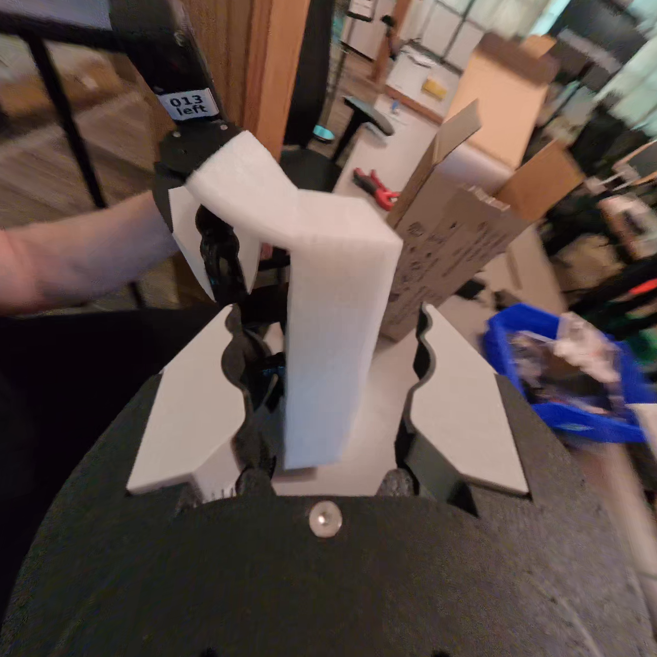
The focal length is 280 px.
Prompt: How far back from the lens is the spot at pixel (x=553, y=176)?
[A] 0.182 meters [B] 0.317 meters [C] 0.554 meters
Response: [B]

Prompt: Depth check: is the spot at pixel (x=61, y=444) in front of the spot at pixel (x=376, y=348) from the camera's point of view?
[A] Yes [B] No
Response: [A]

Prompt: Which object, the spot at pixel (x=620, y=26) or the spot at pixel (x=652, y=526), has more distance to the camera?
[A] the spot at pixel (x=620, y=26) [B] the spot at pixel (x=652, y=526)
Response: [A]

Prompt: depth of the spot at pixel (x=457, y=232)
[A] 0.337 meters [B] 0.189 meters [C] 0.106 meters
Response: [A]

Prompt: Distance of the spot at pixel (x=61, y=444) relative to the spot at pixel (x=376, y=348)?
[A] 0.129 meters [B] 0.243 meters [C] 0.457 meters
Response: [C]

